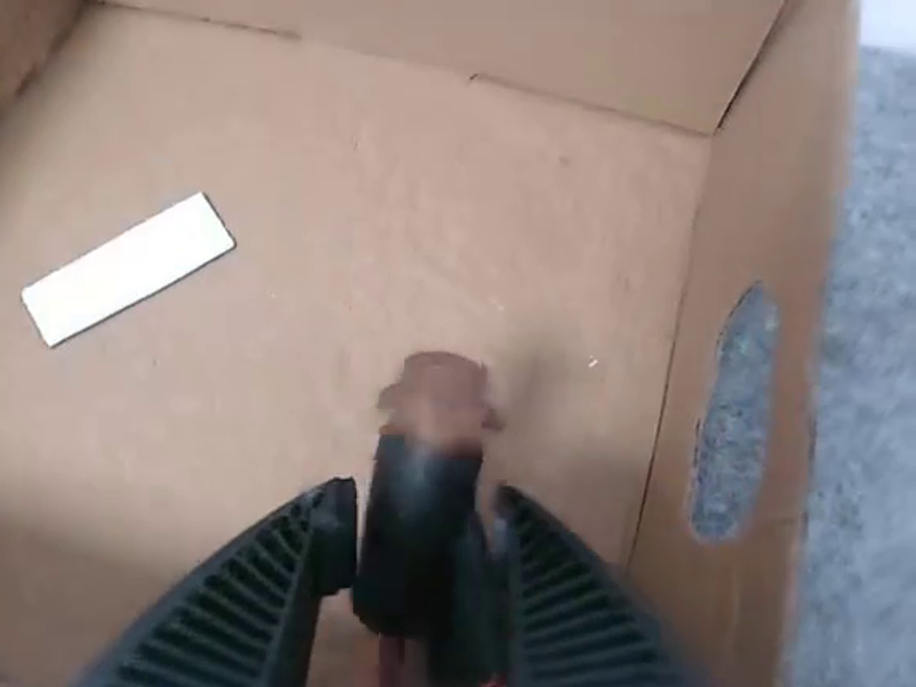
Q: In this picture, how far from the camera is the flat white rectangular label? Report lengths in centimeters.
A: Approx. 18.1 centimeters.
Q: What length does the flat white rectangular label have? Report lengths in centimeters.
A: Approx. 5.2 centimeters.
